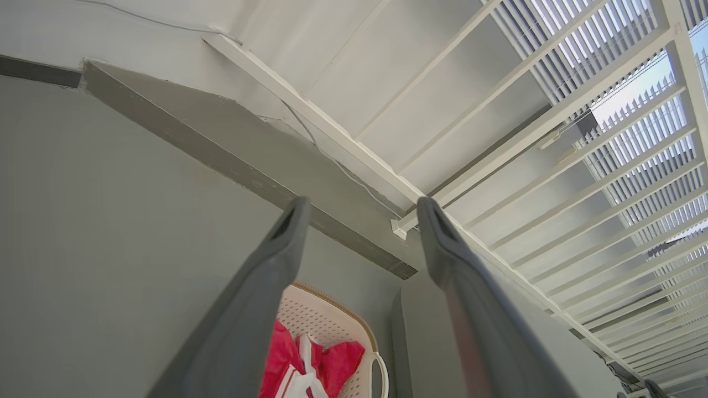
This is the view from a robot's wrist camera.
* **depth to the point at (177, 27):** 23.5 inches.
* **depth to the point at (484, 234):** 47.7 inches.
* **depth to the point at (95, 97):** 23.4 inches.
